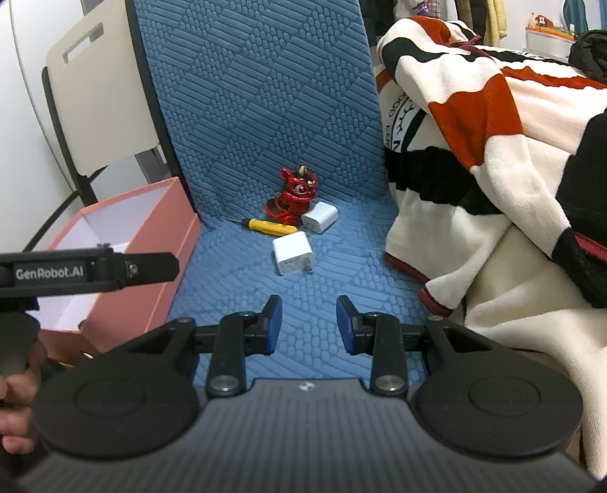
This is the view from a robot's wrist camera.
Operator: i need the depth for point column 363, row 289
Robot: ~37.3 cm
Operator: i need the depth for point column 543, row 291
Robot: ~15.5 cm
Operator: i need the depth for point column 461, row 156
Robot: ~21.2 cm
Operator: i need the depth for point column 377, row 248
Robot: ~42.2 cm
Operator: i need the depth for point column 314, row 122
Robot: ~40.2 cm
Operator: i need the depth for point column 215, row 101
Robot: ~38.1 cm
